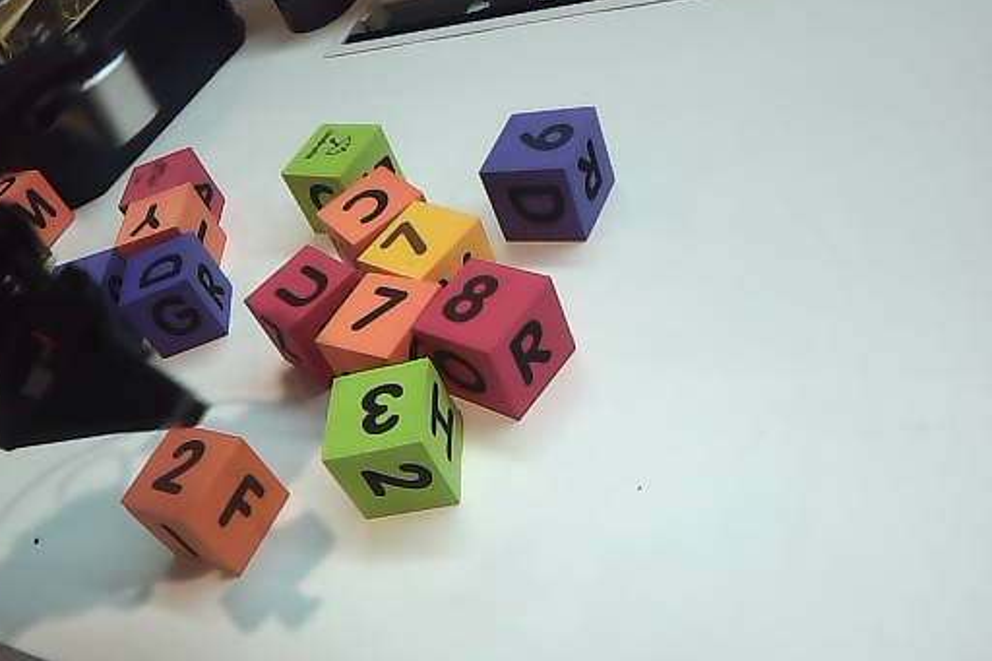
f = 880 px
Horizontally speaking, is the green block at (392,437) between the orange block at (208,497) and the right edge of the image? yes
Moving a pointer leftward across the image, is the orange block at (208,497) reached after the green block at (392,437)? yes
